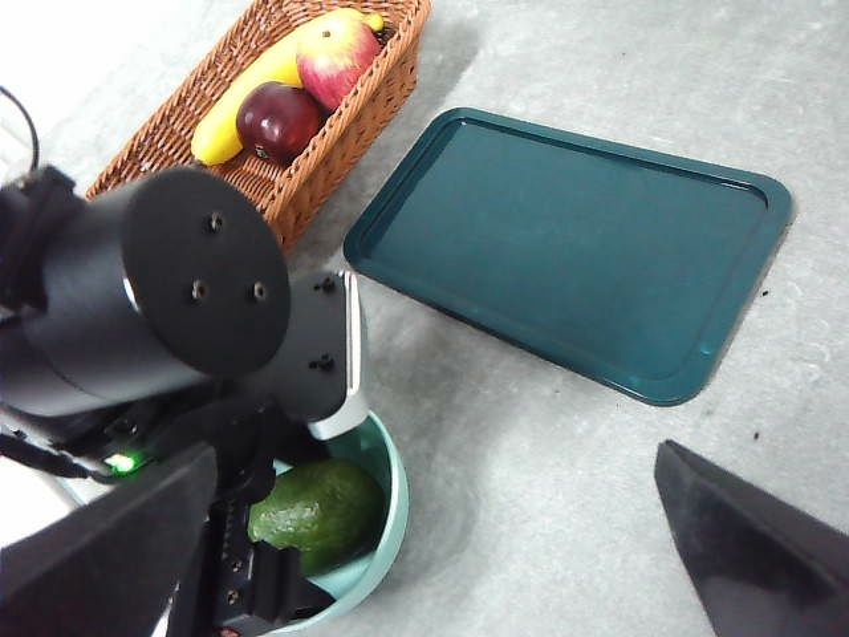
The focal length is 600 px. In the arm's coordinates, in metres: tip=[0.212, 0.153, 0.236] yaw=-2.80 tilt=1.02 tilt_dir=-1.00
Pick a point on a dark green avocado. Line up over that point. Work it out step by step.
Dark green avocado: pixel (316, 515)
Spot straight below the gripper: (588, 616)
Error right in the image ≈ -0.118 m
Error up in the image ≈ 0.041 m
Image right, in the arm's axes = (cos(yaw), sin(yaw)) = (cos(-2.80), sin(-2.80)) = (-0.942, -0.335)
Image up, in the arm's axes = (-sin(yaw), cos(yaw)) = (0.335, -0.942)
Move = error right × image right + error up × image up = -0.118 × (-0.942, -0.335) + 0.041 × (0.335, -0.942) = (0.125, 0.001) m
Goal = tip + move = (0.212, 0.153) + (0.125, 0.001) = (0.337, 0.154) m
Length of the move = √(0.125² + 0.001²) = 0.125 m
Lined up to begin with (within 0.02 m)? 0.125 ≥ 0.02, so no
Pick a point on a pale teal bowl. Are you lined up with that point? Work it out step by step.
Pale teal bowl: pixel (397, 494)
Spot straight below the gripper: (588, 616)
Error right in the image ≈ -0.072 m
Error up in the image ≈ 0.045 m
Image right, in the arm's axes = (cos(yaw), sin(yaw)) = (cos(-2.80), sin(-2.80)) = (-0.942, -0.335)
Image up, in the arm's axes = (-sin(yaw), cos(yaw)) = (0.335, -0.942)
Move = error right × image right + error up × image up = -0.072 × (-0.942, -0.335) + 0.045 × (0.335, -0.942) = (0.083, -0.018) m
Goal = tip + move = (0.212, 0.153) + (0.083, -0.018) = (0.295, 0.135) m
Length of the move = √(0.083² + (-0.018)²) = 0.085 m
Lined up (within 0.02 m)? 0.085 ≥ 0.02, so no
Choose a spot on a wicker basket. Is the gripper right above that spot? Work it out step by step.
Wicker basket: pixel (332, 146)
Spot straight below the gripper: (588, 616)
Error right in the image ≈ -0.137 m
Error up in the image ≈ 0.316 m
Image right, in the arm's axes = (cos(yaw), sin(yaw)) = (cos(-2.80), sin(-2.80)) = (-0.942, -0.335)
Image up, in the arm's axes = (-sin(yaw), cos(yaw)) = (0.335, -0.942)
Move = error right × image right + error up × image up = -0.137 × (-0.942, -0.335) + 0.316 × (0.335, -0.942) = (0.235, -0.252) m
Goal = tip + move = (0.212, 0.153) + (0.235, -0.252) = (0.447, -0.099) m
Length of the move = √(0.235² + (-0.252)²) = 0.345 m
Lined up (within 0.02 m)? 0.345 ≥ 0.02, so no
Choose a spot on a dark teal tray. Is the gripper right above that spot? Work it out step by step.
Dark teal tray: pixel (572, 251)
Spot straight below the gripper: (588, 616)
Error right in the image ≈ 0.022 m, ignoring height (the point only appears left of the landing spot because of the viewpoint)
Error up in the image ≈ 0.210 m
Image right, in the arm's axes = (cos(yaw), sin(yaw)) = (cos(-2.80), sin(-2.80)) = (-0.942, -0.335)
Image up, in the arm's axes = (-sin(yaw), cos(yaw)) = (0.335, -0.942)
Move = error right × image right + error up × image up = 0.022 × (-0.942, -0.335) + 0.210 × (0.335, -0.942) = (0.050, -0.205) m
Goal = tip + move = (0.212, 0.153) + (0.050, -0.205) = (0.262, -0.052) m
Length of the move = √(0.050² + (-0.205)²) = 0.211 m
Lined up (within 0.02 m)? 0.211 ≥ 0.02, so no
